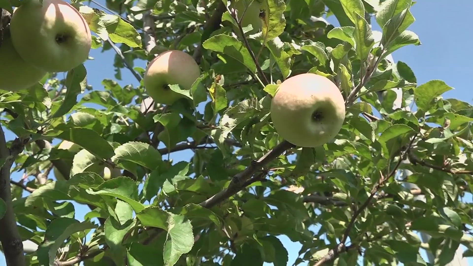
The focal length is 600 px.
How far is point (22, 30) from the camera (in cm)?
55.5
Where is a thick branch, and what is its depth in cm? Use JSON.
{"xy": [246, 174], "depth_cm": 65.7}
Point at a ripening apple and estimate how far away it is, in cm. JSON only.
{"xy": [307, 109], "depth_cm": 58.7}
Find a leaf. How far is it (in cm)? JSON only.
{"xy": [88, 141], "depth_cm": 71.3}
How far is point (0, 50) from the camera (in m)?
0.577
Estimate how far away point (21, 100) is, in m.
0.738
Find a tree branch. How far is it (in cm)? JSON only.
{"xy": [361, 208], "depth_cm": 84.3}
